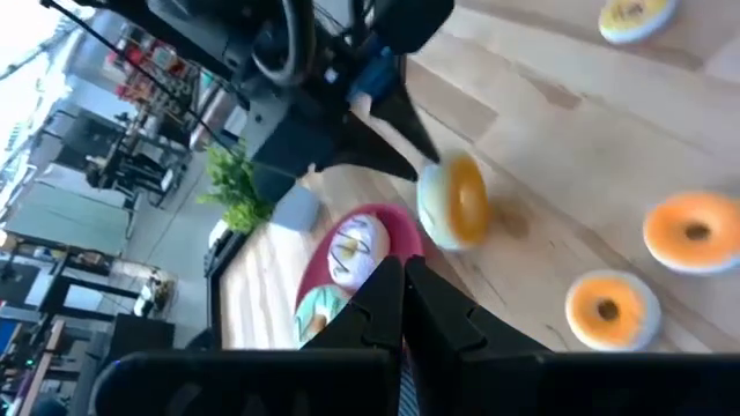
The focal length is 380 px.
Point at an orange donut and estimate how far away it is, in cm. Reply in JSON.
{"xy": [692, 224], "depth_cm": 21.1}
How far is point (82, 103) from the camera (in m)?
4.686
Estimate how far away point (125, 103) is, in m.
4.892
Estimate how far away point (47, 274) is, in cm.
367.3
